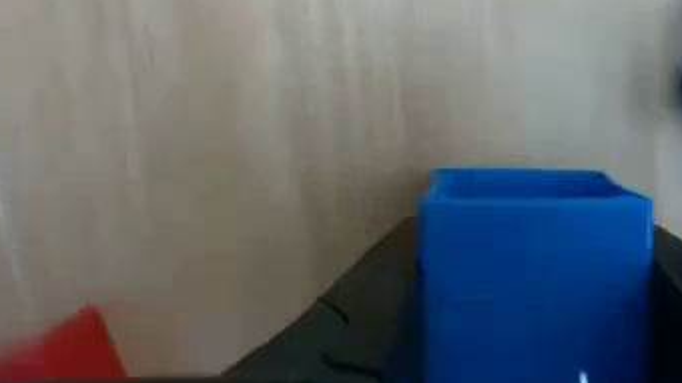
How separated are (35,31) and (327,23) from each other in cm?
5.1

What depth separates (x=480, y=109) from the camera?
118 millimetres

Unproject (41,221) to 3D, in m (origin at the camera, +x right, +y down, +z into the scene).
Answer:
(-0.051, 0.005, 0.126)

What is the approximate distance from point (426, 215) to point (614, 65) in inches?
2.19

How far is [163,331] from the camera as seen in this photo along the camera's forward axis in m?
0.127

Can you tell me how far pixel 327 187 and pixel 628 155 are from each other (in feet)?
0.186

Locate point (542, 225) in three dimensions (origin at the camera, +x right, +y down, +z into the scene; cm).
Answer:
(2.6, 0.5, 8.3)

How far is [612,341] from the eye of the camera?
82mm

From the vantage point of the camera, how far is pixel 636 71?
4.49 inches

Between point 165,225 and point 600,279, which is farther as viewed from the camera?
point 165,225

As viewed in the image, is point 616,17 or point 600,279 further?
point 616,17

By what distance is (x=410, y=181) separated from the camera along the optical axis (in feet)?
0.395

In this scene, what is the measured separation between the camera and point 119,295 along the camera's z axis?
12.7cm

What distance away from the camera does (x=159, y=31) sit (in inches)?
4.76

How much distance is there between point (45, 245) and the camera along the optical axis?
127mm

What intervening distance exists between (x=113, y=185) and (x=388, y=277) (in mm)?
63

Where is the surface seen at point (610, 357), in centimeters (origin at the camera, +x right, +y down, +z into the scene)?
(3.5, 2.2, 8.2)

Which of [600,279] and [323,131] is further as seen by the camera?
[323,131]

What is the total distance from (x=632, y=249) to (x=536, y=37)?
50 mm

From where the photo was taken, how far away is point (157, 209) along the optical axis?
12.5cm
